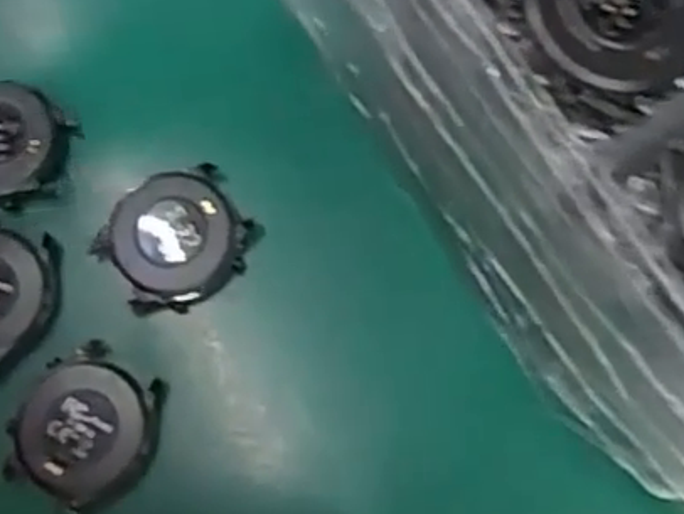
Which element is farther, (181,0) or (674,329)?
(181,0)

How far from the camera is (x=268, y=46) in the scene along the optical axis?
611 millimetres

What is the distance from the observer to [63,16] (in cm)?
60.0

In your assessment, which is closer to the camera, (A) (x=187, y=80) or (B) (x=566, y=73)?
(B) (x=566, y=73)

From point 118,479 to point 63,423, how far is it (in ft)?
0.085

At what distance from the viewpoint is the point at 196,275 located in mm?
363

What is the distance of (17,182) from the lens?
0.372 metres

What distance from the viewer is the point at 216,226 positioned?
1.199 feet

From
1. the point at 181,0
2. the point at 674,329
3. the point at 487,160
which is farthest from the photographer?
the point at 181,0

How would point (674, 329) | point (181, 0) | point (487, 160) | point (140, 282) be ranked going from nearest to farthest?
point (674, 329) → point (487, 160) → point (140, 282) → point (181, 0)

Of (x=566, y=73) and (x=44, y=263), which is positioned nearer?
(x=566, y=73)

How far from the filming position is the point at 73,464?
1.132ft

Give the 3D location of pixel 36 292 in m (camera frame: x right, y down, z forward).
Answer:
(-0.104, 0.012, 0.360)

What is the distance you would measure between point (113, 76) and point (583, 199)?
1.387 feet

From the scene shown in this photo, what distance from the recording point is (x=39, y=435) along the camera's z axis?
346 mm

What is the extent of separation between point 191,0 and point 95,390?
315mm

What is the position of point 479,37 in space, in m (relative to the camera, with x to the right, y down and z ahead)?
(0.033, -0.053, 0.251)

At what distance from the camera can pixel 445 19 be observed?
256 mm

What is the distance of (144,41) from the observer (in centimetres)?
60.9

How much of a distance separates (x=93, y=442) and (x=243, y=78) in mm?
316

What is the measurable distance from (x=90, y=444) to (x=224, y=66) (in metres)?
0.320

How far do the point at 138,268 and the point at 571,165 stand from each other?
6.67 inches

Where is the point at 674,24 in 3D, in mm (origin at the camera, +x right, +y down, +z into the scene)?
(78, -55, 244)
